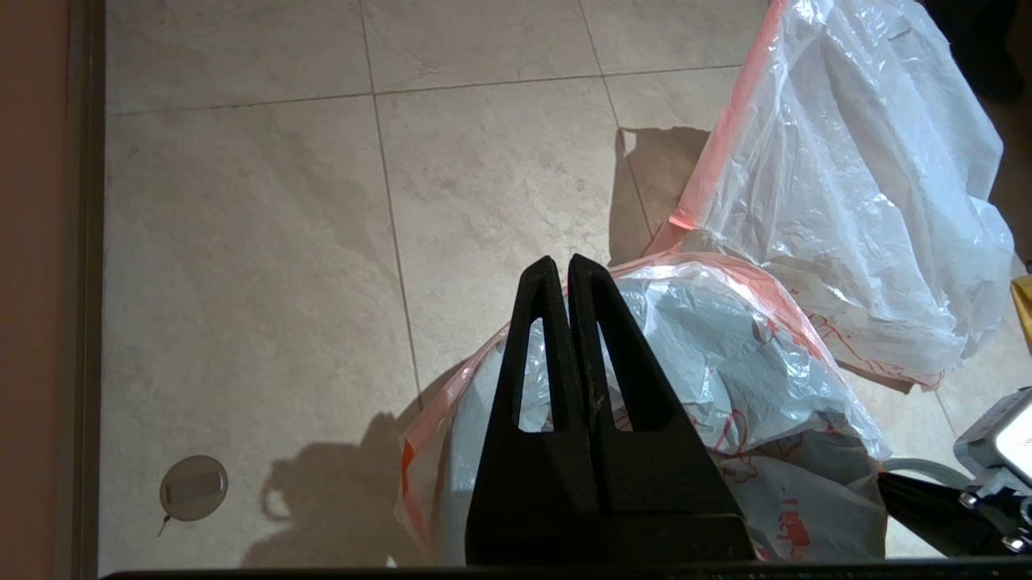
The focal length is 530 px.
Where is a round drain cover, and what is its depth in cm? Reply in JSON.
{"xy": [193, 487], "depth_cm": 50.5}
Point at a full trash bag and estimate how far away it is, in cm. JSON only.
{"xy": [846, 185], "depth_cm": 44.4}
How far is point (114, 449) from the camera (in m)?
0.51
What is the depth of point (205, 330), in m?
0.56
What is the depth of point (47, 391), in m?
0.46
